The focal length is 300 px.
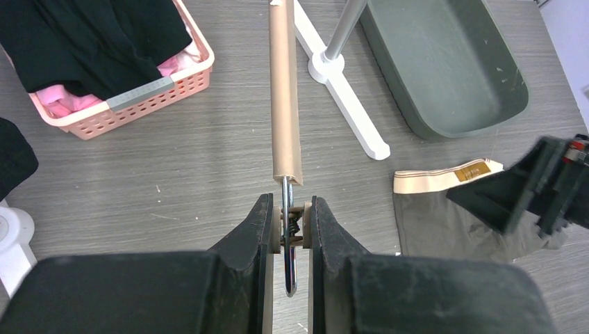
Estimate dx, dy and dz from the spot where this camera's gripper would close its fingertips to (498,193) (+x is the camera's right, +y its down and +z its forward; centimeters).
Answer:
(21.1, 0.7, 15.5)

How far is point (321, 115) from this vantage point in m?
0.51

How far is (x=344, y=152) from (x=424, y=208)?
16.5cm

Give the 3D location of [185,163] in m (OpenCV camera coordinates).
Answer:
(-0.159, -0.008, 0.436)

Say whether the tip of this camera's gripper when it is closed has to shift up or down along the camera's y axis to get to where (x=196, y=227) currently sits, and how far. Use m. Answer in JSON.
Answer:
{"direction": "down", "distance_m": 0.063}

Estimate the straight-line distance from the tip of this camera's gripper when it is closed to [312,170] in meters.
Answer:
0.33

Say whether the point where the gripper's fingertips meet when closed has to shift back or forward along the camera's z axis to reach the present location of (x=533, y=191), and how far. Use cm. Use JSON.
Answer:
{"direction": "forward", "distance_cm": 12.0}

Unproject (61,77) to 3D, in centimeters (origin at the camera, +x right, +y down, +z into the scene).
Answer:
(-25.8, -10.1, 32.8)

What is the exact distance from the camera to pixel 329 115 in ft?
1.67

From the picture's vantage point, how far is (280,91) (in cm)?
14.2

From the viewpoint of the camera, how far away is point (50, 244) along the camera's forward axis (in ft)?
1.22

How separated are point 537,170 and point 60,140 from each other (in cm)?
55.6

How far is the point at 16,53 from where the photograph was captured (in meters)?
0.32

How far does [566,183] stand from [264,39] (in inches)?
17.99

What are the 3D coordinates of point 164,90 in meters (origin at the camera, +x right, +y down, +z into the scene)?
(-0.166, -0.100, 0.381)

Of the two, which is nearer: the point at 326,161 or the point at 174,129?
the point at 174,129

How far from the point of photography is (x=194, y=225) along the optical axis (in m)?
0.42

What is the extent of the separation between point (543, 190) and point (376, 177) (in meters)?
0.24

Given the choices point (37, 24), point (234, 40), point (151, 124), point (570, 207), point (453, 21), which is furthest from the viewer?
point (453, 21)

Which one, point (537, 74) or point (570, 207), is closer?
point (570, 207)

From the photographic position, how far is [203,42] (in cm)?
39.9

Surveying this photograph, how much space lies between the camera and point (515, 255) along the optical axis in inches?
20.34

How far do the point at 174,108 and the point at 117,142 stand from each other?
3.66 inches

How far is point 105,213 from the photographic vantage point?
15.57 inches

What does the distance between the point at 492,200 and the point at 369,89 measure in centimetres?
29.9

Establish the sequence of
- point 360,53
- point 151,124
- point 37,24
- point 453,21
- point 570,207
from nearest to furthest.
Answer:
point 570,207 → point 37,24 → point 151,124 → point 360,53 → point 453,21

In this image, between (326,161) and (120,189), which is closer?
(120,189)
